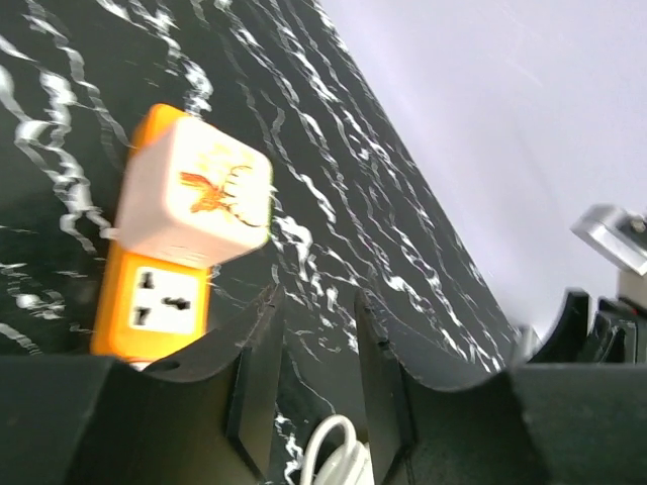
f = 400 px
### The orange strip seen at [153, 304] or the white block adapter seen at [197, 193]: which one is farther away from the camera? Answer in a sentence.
The orange strip is farther.

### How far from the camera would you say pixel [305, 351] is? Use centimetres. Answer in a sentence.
It's 31.3 cm away.

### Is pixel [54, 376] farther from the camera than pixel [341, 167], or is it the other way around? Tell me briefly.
Pixel [341, 167], I'd say.

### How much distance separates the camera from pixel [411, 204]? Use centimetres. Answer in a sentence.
I'd estimate 49.8 cm.

